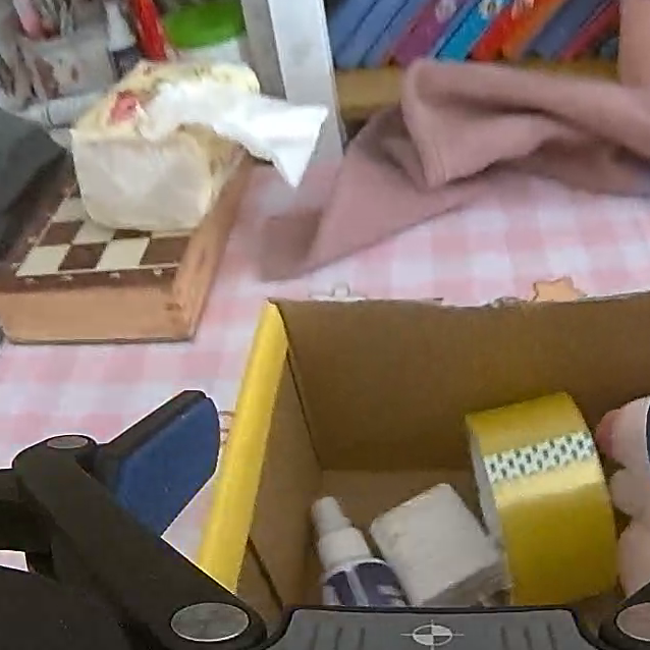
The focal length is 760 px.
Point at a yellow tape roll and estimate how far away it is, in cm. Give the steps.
Pixel: (541, 497)
Endpoints: (485, 518), (608, 487)
Span in the image = sqrt((608 - 485)**2 + (518 - 487)**2) = 127 px
Real span ~ 4.8 cm
Depth = focal length * real span / span in the image = 760 * 4.8 / 127 = 28.7 cm
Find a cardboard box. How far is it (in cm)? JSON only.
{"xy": [393, 380], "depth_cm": 33.4}
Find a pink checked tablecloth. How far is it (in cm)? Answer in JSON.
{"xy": [536, 242], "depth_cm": 53.0}
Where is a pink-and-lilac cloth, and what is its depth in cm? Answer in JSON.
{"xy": [536, 136], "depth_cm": 54.6}
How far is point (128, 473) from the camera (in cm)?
10.3
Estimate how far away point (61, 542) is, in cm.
7.2
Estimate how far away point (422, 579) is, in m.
0.296
